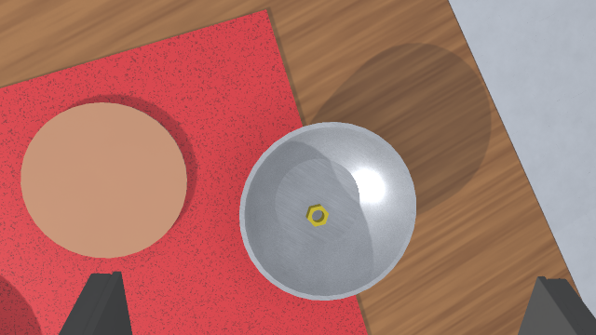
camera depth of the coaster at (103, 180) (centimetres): 30.0
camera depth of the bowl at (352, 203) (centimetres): 33.2
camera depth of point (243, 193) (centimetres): 28.2
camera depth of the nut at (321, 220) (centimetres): 32.4
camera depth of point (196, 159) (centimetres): 31.3
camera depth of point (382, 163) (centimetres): 31.3
